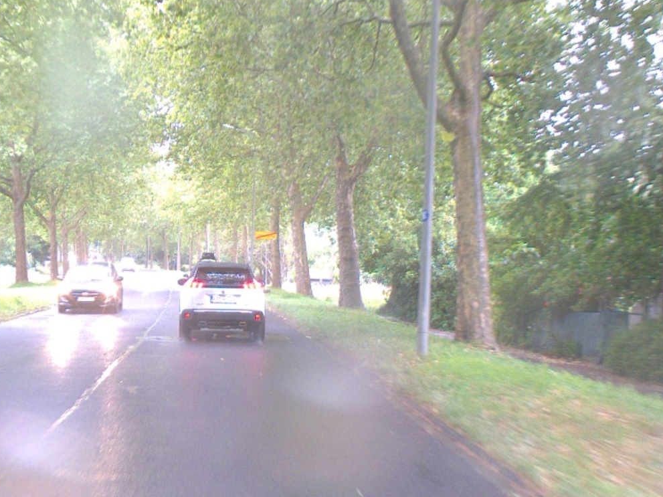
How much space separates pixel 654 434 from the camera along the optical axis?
9.38 meters

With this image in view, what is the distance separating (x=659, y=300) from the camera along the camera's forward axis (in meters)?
27.2

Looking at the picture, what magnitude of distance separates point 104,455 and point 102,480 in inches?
43.8

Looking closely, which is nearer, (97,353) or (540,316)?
(97,353)

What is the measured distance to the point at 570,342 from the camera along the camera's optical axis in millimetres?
32579

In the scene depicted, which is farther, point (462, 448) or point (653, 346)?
point (653, 346)

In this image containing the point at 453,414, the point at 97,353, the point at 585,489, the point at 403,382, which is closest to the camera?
the point at 585,489

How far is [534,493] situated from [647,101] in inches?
499

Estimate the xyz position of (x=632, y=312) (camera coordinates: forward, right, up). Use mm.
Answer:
(28878, 7856, -1609)

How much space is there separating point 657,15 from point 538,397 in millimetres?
9172

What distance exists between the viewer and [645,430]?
945 cm

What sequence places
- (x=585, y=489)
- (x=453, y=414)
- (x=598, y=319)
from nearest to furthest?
(x=585, y=489), (x=453, y=414), (x=598, y=319)

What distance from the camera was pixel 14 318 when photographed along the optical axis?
90.9ft

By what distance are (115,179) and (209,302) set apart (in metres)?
51.9

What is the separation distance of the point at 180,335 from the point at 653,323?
437 inches

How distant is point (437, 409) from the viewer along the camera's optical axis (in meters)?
11.3

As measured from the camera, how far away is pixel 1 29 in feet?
90.2

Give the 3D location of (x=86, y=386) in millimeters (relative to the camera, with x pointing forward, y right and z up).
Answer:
(13328, -3064, -1647)

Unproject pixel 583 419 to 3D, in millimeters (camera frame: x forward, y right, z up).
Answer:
(10116, 2310, -1499)

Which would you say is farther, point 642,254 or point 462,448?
point 642,254

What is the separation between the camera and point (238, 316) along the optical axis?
21.0 m

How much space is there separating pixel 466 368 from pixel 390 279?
43595 mm

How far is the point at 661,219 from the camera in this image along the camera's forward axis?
2537cm
